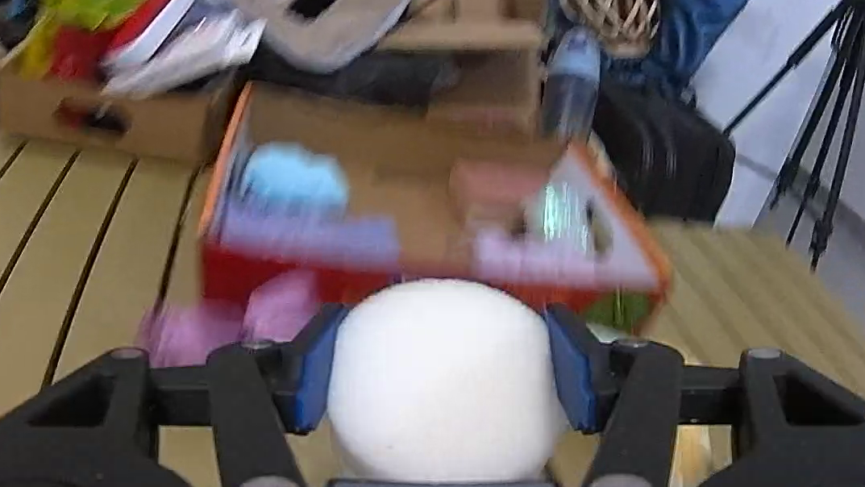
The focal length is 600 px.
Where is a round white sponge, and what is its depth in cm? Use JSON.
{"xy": [443, 376], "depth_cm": 11.0}
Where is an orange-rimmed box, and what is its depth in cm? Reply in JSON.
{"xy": [394, 157], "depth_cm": 57.7}
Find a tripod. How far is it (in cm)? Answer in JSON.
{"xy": [851, 22], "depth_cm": 94.4}
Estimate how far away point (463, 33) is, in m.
0.69
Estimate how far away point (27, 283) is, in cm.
33.1
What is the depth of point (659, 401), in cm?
8.1
